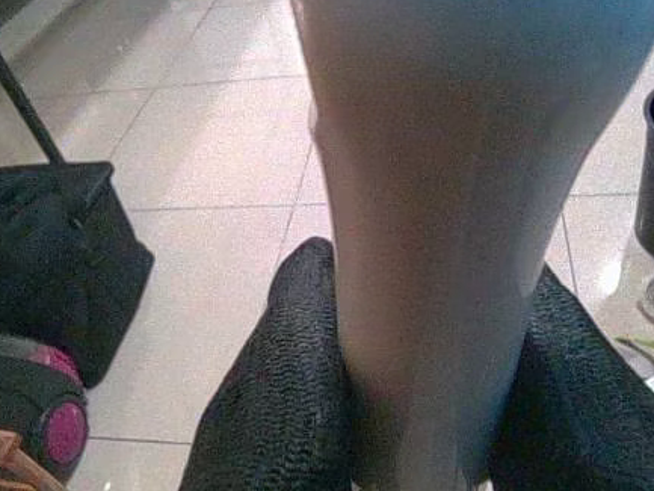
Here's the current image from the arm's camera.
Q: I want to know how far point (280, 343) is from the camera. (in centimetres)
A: Approximately 6.5 centimetres
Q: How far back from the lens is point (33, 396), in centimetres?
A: Approximately 90.2 centimetres
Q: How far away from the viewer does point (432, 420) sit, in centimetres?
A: Approximately 6.4 centimetres
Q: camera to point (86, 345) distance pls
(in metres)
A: Approximately 1.046 metres
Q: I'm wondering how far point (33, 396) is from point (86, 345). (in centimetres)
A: Approximately 15.4 centimetres
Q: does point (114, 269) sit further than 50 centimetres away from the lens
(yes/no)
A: Yes
